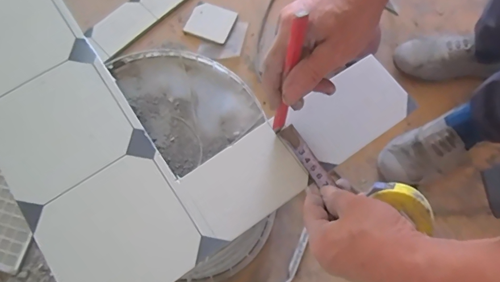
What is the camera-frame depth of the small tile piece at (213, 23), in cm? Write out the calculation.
Edge pixels: (190, 16), (231, 30)
Real size across the line of sight ~ 9.8 cm
Size in the image = sqrt((231 - 190)**2 + (30 - 16)**2) = 43 px
Focal length ~ 380 px
Distance from the camera = focal length * real size / size in the image = 380 * 9.8 / 43 = 86.6 cm
